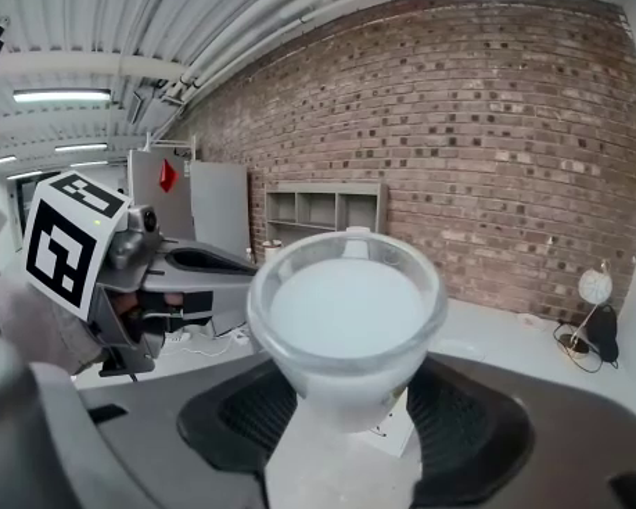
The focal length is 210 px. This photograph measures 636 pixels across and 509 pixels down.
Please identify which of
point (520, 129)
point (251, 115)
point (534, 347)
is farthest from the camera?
point (251, 115)

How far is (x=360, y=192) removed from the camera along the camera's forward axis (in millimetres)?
1033

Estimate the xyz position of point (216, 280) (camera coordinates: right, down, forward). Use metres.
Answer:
(-0.079, 0.020, 0.160)

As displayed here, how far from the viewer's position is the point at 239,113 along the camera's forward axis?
175.3 cm

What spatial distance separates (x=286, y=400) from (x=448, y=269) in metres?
1.10

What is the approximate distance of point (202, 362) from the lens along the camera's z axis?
1454 millimetres

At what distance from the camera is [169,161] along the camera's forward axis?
1.21 m

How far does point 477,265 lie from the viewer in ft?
2.79

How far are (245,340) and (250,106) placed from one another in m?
2.02

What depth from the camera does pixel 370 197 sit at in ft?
3.67

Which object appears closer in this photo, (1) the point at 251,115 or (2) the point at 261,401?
(2) the point at 261,401

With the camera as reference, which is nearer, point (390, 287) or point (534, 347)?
point (390, 287)

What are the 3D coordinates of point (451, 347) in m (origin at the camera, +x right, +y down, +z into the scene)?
(0.470, 0.342, 0.627)

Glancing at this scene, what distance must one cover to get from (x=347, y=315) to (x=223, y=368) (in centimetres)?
5.0

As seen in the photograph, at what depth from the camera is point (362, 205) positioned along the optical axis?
3.832 ft

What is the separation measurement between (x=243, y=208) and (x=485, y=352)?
6.139 ft

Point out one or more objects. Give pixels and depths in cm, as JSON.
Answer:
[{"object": "cup", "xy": [345, 314], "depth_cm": 6.2}]

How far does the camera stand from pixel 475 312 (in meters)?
0.82
